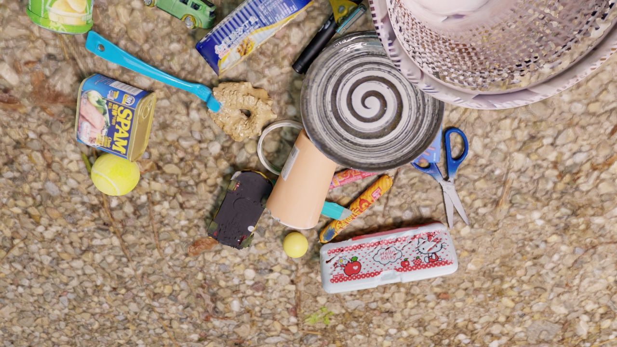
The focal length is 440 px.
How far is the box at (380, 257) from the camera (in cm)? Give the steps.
Opposite edges: (320, 269), (454, 246)
Actual size ≈ 20.6 cm
Size in pixels = √((454 − 320)² + (269 − 246)²) = 136 px
Distance = focal length × actual size / size in pixels = 440 × 20.6 / 136 = 66.6 cm
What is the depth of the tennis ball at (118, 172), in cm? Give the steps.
Opposite edges: (90, 174), (140, 174)
Actual size ≈ 7.2 cm
Size in pixels = 140 − 90 = 50 px
Distance = focal length × actual size / size in pixels = 440 × 7.2 / 50 = 63.4 cm
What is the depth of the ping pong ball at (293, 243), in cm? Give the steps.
Opposite edges: (295, 231), (295, 258)
Actual size ≈ 4.2 cm
Size in pixels = 258 − 231 = 27 px
Distance = focal length × actual size / size in pixels = 440 × 4.2 / 27 = 68.4 cm
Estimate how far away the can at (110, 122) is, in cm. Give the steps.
Opposite edges: (76, 103), (150, 129)
Actual size ≈ 10.8 cm
Size in pixels = √((150 − 76)² + (129 − 103)²) = 78 px
Distance = focal length × actual size / size in pixels = 440 × 10.8 / 78 = 60.9 cm
